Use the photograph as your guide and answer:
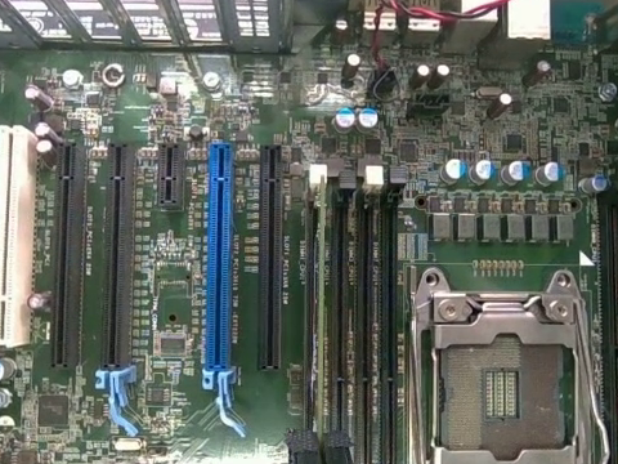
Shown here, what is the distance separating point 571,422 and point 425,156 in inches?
4.99

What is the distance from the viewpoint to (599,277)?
0.719 ft

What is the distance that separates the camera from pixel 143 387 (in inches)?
7.98

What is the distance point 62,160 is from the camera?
20.3 centimetres

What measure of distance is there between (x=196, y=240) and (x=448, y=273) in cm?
10.7

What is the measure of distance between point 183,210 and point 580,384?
181 mm

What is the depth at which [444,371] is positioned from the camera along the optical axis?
0.208 m

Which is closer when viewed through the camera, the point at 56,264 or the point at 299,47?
the point at 56,264

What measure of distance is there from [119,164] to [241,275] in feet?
0.222

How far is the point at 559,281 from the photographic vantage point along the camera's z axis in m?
0.218

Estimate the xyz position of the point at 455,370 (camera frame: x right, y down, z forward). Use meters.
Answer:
(0.060, 0.057, 0.208)

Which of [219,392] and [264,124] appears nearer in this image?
[219,392]

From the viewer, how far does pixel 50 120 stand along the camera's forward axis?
0.212 metres

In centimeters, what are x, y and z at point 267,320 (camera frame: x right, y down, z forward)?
(-1.7, 3.6, 20.6)

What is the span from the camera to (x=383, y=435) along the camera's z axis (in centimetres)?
20.4

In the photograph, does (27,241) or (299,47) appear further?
(299,47)

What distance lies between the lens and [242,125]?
0.714ft

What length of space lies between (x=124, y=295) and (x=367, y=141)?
0.396ft

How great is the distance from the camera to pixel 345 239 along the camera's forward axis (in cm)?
21.3

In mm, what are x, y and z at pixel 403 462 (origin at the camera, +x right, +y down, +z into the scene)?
(39, 95, 204)
